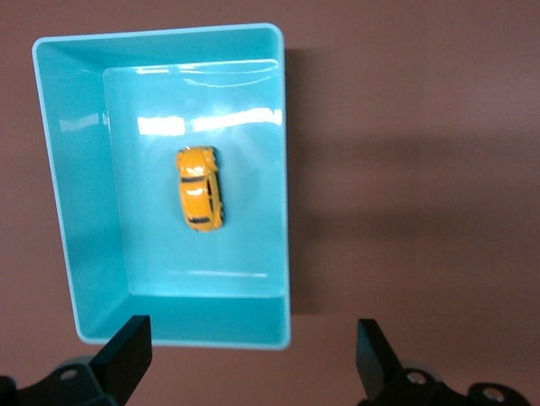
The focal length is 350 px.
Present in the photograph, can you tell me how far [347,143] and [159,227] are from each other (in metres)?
0.27

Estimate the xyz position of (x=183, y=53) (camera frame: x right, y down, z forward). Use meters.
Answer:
(-0.096, -0.164, 0.389)

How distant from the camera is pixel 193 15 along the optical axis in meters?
0.41

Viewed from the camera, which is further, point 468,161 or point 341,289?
point 341,289

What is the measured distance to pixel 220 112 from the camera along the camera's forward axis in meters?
0.43

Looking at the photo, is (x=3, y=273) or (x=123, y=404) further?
(x=3, y=273)

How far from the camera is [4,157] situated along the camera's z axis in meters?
0.47

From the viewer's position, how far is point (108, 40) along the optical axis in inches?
13.47

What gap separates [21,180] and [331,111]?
1.381ft

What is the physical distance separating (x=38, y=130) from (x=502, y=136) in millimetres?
576

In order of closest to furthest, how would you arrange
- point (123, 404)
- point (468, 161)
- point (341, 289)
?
point (123, 404) → point (468, 161) → point (341, 289)

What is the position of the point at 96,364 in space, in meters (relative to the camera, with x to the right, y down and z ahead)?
(-0.057, 0.053, 0.115)

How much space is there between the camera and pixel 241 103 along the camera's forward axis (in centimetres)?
42.7

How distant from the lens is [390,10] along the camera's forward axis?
388 mm

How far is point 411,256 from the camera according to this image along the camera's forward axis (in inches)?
17.43

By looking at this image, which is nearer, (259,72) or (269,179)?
(259,72)

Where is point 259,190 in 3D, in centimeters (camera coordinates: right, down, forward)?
(-1.4, -1.6, 44.8)

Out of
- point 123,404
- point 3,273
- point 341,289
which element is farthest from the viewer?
point 3,273

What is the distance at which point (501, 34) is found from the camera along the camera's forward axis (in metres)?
0.38

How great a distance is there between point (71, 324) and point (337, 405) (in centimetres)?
40.9

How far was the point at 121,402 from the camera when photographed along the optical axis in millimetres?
121

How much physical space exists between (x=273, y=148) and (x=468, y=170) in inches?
9.32

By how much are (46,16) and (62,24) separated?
0.070ft
